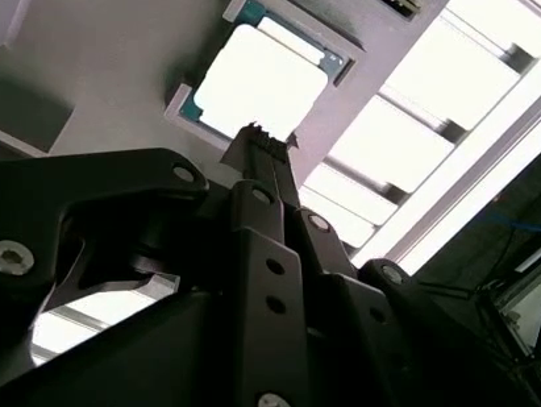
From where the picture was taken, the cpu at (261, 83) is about 8.0 inches away.
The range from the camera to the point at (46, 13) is 7.5 inches.
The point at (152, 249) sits 4.4 inches from the camera.
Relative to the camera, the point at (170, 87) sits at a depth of 8.4 inches.
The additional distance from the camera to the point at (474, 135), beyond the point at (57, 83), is 1.7 inches.
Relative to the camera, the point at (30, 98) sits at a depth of 8.1 inches.
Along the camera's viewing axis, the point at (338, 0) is 7.9 inches out.
